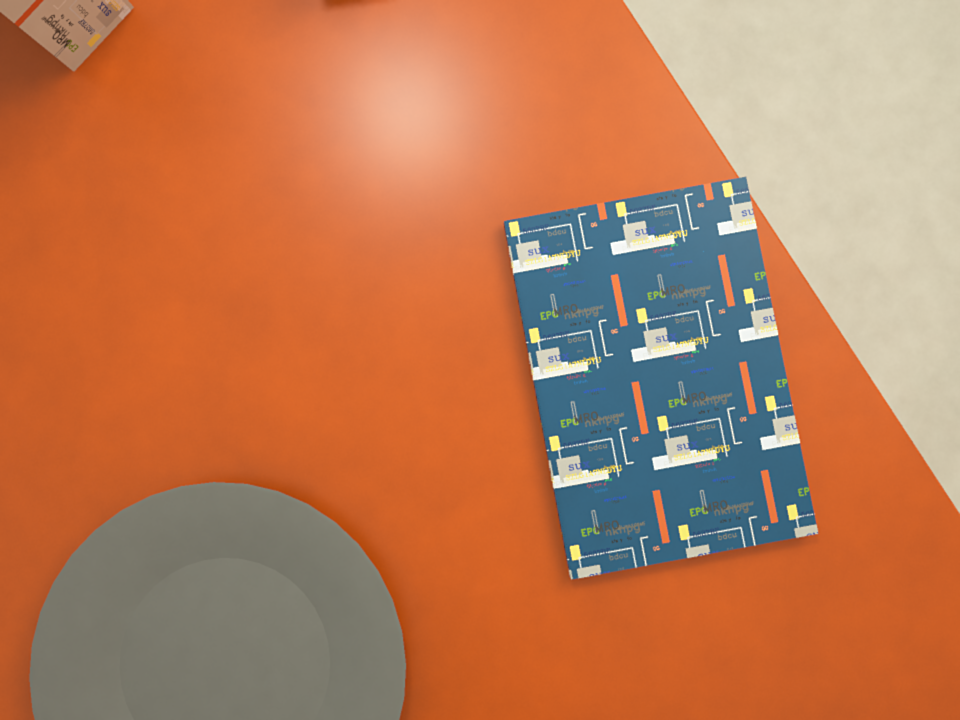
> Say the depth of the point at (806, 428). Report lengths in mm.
~587 mm
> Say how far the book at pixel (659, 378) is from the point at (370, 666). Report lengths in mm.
~265 mm
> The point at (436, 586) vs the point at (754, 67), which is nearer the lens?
the point at (436, 586)
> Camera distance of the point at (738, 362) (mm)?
~578 mm
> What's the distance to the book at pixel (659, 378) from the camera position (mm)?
~577 mm
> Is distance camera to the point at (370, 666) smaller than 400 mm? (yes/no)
no
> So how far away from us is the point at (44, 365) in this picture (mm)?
~590 mm
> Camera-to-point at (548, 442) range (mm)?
~575 mm
